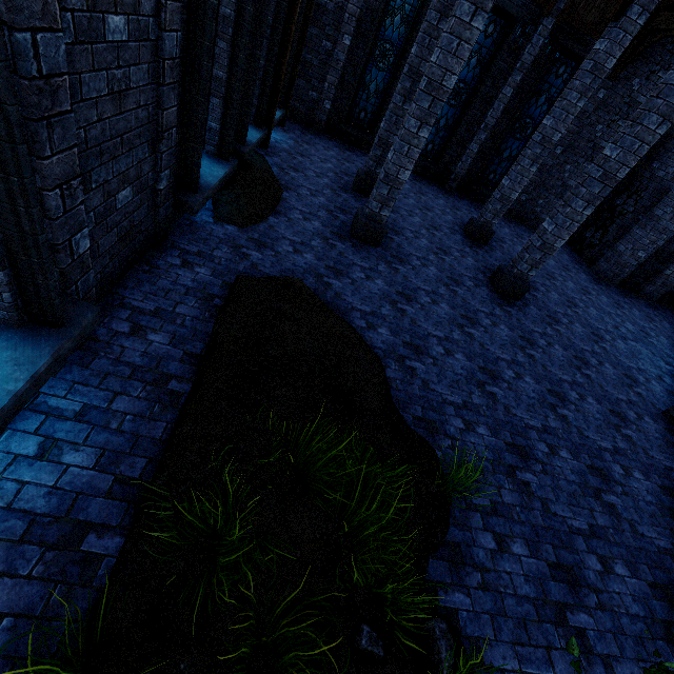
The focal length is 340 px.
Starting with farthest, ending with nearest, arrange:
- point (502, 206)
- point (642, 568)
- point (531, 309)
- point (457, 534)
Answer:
point (502, 206) > point (531, 309) > point (642, 568) > point (457, 534)

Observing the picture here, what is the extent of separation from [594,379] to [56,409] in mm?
9129

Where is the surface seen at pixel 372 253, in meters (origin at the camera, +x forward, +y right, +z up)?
(7.57, 0.79, 1.88)

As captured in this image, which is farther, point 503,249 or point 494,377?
point 503,249

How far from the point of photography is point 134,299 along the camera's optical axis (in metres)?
4.20

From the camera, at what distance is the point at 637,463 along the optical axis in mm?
5703

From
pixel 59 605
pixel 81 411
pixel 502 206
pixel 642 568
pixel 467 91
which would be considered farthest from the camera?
pixel 467 91

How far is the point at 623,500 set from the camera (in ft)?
16.2

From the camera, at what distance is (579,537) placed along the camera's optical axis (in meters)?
4.18

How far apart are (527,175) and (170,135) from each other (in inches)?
371

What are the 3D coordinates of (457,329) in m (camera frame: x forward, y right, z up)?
(6.62, 2.37, 0.16)

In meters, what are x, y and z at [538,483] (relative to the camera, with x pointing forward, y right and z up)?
(4.55, 2.72, -1.98)

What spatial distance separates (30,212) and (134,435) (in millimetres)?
1952

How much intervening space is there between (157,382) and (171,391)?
17 centimetres

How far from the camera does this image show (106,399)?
324 cm

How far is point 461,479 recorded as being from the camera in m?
3.81

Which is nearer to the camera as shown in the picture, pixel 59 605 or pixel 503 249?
pixel 59 605

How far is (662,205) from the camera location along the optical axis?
11.9 m

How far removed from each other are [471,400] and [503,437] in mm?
673

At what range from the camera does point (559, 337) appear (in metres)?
8.13

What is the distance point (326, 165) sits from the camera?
423 inches

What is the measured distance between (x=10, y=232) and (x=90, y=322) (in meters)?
1.04
